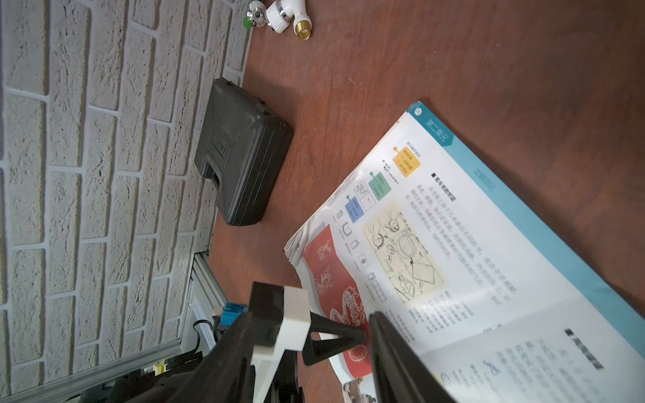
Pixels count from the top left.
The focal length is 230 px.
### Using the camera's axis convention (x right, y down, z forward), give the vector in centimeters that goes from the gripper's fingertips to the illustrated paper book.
(10.7, -0.8, 12.6)

